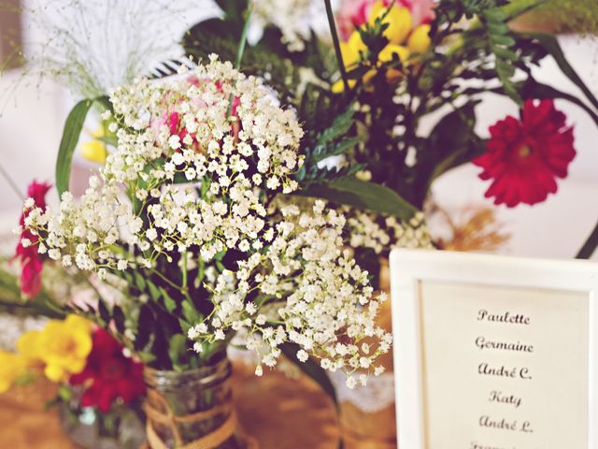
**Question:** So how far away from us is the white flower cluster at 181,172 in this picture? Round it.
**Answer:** It's about 79 centimetres away.

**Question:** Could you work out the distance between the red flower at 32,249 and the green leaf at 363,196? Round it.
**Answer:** It's about 28 centimetres.

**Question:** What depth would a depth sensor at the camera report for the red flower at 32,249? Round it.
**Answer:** Maybe 87 centimetres.

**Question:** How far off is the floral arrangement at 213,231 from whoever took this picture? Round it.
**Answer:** Maybe 76 centimetres.

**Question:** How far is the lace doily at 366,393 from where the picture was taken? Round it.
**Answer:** Looks like 98 centimetres.

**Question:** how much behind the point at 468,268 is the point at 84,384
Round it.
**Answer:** The point at 84,384 is 27 centimetres farther back.

